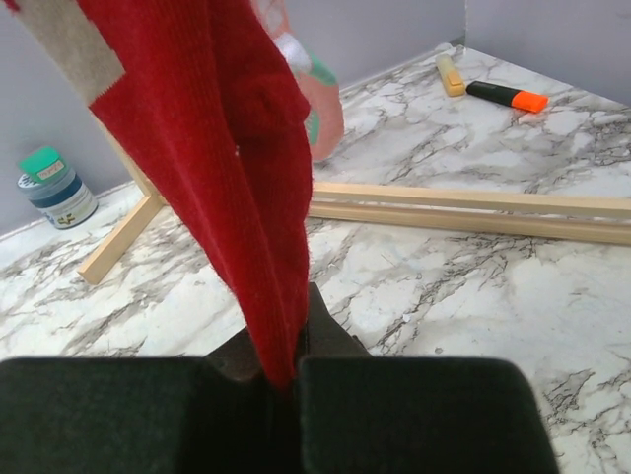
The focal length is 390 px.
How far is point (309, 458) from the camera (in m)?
0.029
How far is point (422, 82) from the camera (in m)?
0.589
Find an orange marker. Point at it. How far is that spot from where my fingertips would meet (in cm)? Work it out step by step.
Where the fingertips would meet: at (301, 291), depth ≈ 14.9 cm
Orange marker: at (526, 101), depth ≈ 47.6 cm
Ahead = object depth - fingertip depth = 47.6 - 14.9 = 32.7 cm
Right of the fingertips ≈ 26.6 cm
Down from the fingertips ≈ -19.3 cm
Distance = √(ahead² + right² + down²) = √(32.7² + 26.6² + (-19.3)²) = 46.4 cm
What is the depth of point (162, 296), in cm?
39.4
